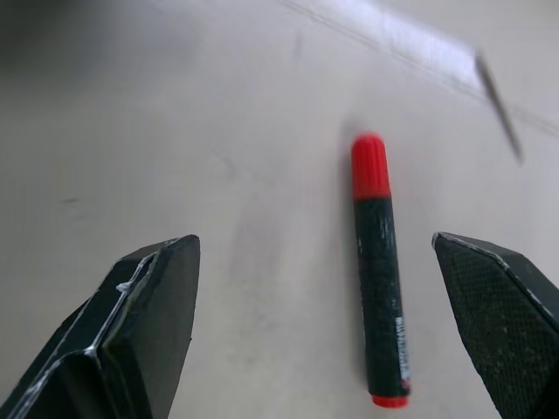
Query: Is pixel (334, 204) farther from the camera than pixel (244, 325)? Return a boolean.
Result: True
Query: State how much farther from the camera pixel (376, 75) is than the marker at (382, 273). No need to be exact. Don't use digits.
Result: Three centimetres
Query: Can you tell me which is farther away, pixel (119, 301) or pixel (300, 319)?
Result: Pixel (300, 319)
